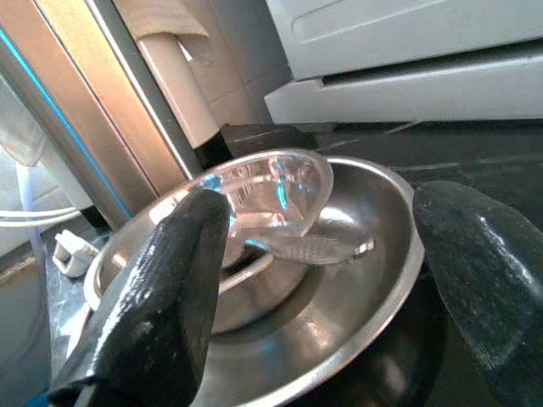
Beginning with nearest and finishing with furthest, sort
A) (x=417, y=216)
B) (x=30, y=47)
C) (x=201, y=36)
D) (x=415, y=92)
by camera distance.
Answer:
(x=417, y=216) < (x=30, y=47) < (x=415, y=92) < (x=201, y=36)

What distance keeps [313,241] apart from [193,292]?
0.095 m

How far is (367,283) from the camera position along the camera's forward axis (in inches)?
6.41

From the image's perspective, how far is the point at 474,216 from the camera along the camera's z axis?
0.229ft

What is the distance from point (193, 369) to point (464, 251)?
62mm

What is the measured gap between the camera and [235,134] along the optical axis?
493mm

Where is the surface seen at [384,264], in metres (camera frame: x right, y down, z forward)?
(0.055, 0.033, 0.164)

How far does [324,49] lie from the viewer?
0.414 m

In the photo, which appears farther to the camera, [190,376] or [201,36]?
[201,36]

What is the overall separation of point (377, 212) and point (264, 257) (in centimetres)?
7.0

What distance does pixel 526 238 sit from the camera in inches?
2.47

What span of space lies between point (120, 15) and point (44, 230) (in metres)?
0.306

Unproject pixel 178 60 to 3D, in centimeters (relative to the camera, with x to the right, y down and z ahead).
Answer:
(-11.1, -16.0, 39.4)

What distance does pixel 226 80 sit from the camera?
58.4 cm

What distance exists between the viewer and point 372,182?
191 millimetres

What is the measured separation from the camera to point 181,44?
411 mm

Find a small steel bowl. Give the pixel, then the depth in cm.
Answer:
[272,191], 21.8 cm

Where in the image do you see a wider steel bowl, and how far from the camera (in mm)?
(340, 315), 155 mm
